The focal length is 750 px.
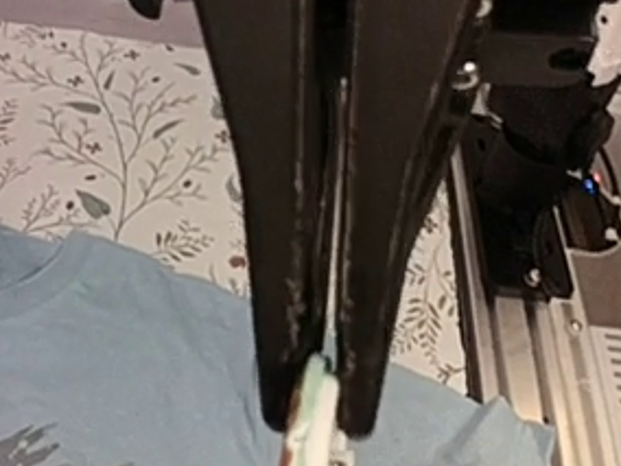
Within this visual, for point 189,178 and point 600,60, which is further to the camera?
point 189,178

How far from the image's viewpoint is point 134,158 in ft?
1.794

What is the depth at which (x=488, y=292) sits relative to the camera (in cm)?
51.7

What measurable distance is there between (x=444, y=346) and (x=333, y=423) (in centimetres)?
40.7

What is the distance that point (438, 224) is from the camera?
55.8 centimetres

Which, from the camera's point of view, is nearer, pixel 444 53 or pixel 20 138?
pixel 444 53

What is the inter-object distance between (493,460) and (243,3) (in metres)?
0.384

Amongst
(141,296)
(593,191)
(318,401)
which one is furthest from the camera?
(593,191)

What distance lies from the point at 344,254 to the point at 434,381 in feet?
1.248

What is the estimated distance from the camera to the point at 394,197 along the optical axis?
90mm

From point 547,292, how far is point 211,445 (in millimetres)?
266

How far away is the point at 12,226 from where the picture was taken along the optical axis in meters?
0.481

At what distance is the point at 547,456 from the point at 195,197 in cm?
29.8

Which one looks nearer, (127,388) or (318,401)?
(318,401)

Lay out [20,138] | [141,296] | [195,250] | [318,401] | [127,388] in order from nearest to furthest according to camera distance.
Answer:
[318,401], [127,388], [141,296], [195,250], [20,138]

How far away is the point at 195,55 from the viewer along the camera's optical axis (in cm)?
65.0

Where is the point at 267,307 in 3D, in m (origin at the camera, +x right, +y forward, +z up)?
(-0.005, 0.091, -0.009)

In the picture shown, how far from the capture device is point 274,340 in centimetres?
9.0

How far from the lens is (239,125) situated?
92 mm

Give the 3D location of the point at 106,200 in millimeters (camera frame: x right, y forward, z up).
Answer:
(-144, 514, 22)

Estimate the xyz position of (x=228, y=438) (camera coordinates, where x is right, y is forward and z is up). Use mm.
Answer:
(-45, 404, -115)

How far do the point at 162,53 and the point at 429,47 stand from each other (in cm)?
59.1

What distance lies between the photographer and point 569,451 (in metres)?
0.436
